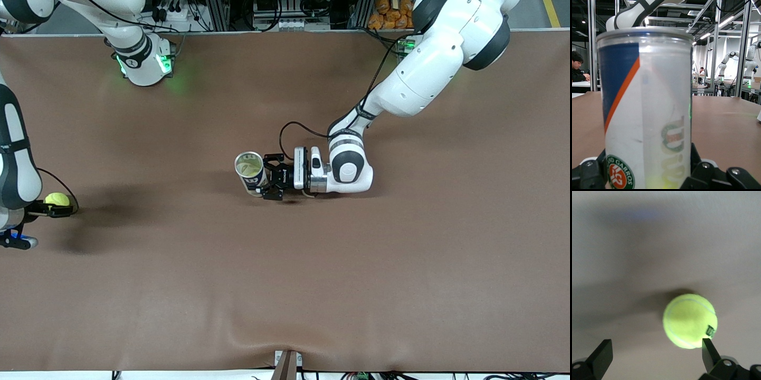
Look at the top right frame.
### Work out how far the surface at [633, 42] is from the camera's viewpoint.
about 8.5 centimetres

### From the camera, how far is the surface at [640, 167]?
about 9.8 centimetres

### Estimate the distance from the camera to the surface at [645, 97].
about 9.0 centimetres

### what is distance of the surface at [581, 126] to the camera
about 48.7 centimetres

